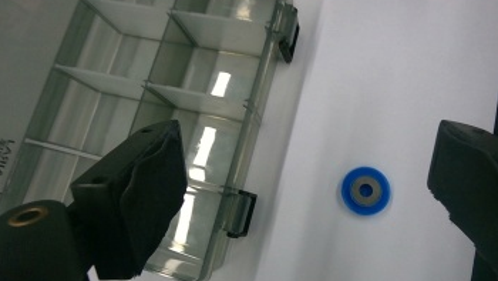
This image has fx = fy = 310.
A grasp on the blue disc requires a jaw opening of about three centimetres.
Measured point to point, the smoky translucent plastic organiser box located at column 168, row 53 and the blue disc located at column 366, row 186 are fifteen centimetres apart.
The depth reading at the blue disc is nineteen centimetres.
